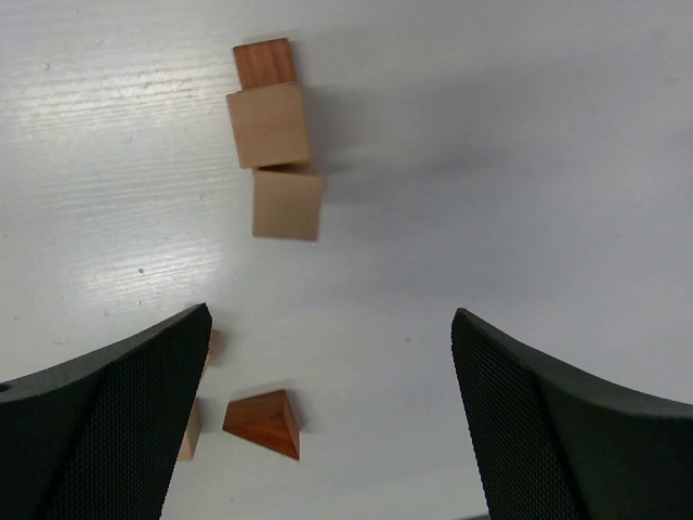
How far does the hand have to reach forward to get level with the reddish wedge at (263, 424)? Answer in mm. 14 millimetres
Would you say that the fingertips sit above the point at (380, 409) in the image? yes
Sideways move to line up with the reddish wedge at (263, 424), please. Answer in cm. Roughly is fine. 5 centimetres left
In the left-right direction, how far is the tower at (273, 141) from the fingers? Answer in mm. 25 millimetres left
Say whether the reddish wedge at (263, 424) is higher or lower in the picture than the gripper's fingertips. lower
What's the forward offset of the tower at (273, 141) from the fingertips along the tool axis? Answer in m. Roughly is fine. 0.07 metres
